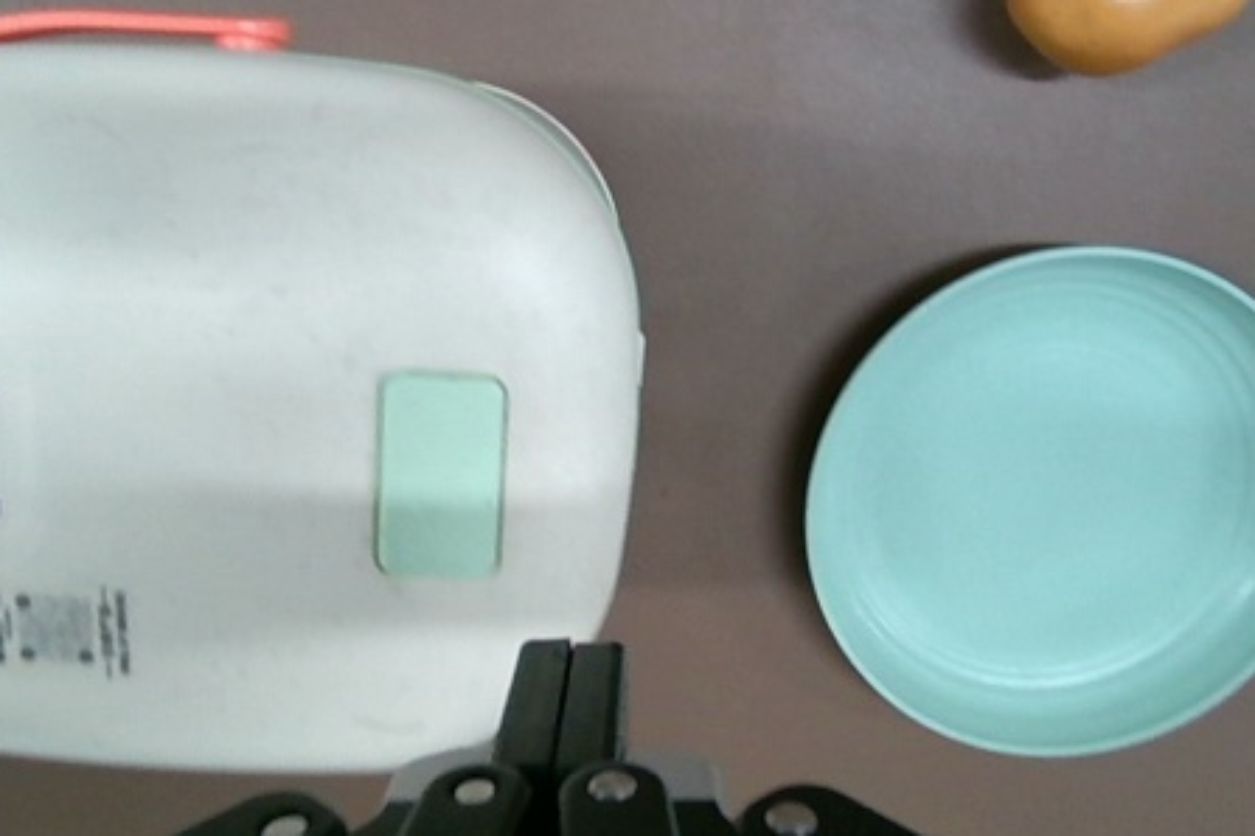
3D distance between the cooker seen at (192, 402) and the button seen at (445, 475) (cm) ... 5.2
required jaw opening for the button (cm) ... 2.5
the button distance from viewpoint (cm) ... 21.9
